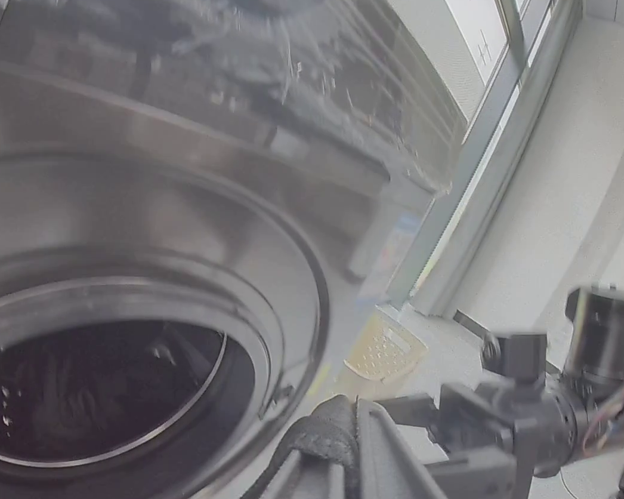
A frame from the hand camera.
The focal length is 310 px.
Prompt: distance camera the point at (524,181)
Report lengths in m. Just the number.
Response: 1.812

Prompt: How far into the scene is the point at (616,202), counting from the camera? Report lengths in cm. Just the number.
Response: 147.2

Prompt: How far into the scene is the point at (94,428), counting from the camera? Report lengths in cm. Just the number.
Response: 32.3

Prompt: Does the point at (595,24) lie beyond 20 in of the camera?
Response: Yes.

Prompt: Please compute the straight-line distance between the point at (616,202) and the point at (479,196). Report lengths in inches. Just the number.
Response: 39.0

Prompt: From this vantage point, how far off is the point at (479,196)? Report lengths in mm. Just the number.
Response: 1838

